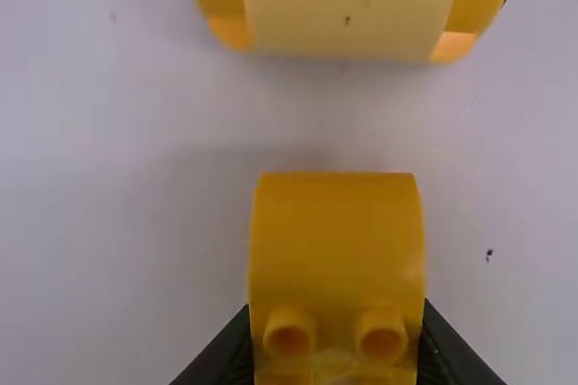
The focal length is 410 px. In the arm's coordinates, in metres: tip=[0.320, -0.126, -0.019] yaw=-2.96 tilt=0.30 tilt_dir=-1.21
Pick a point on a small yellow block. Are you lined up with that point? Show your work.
Small yellow block: at (335, 244)
Spot straight below the gripper: (335, 322)
Gap right in the image ≈ 0.001 m
Gap up in the image ≈ 0.025 m
Image right, in the arm's axes = (cos(yaw), sin(yaw)) = (cos(-2.96), sin(-2.96)) = (-0.984, -0.181)
Image up, in the arm's axes = (-sin(yaw), cos(yaw)) = (0.181, -0.984)
Move = gap right * image right + gap up * image up = 0.001 * (-0.984, -0.181) + 0.025 * (0.181, -0.984) = (0.004, -0.025) m
Goal = tip + move = (0.320, -0.126) + (0.004, -0.025) = (0.324, -0.151) m
Length of the move = sqrt(0.004^2 + (-0.025)^2) = 0.025 m
Lined up (within 0.02 m)? 0.025 >= 0.02, so no
